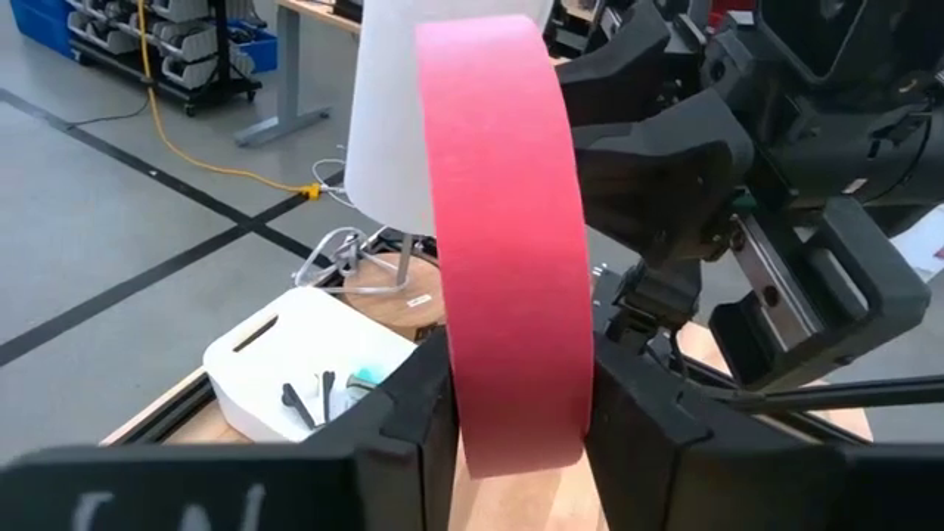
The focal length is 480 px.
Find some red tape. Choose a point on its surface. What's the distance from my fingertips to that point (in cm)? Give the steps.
Where the fingertips would meet: pixel (520, 353), depth: about 11.0 cm
Red tape: pixel (499, 148), depth: about 8.1 cm
Ahead = object depth - fingertip depth = 8.1 - 11.0 = -2.9 cm
Right of the fingertips: about -0.6 cm
Down from the fingertips: about -4.0 cm
Distance = sqrt(ahead^2 + right^2 + down^2) = sqrt((-2.9)^2 + (-0.6)^2 + (-4.0)^2) = 5.0 cm
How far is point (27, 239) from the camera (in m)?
1.67
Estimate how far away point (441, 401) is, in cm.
7.4
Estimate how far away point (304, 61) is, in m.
3.53
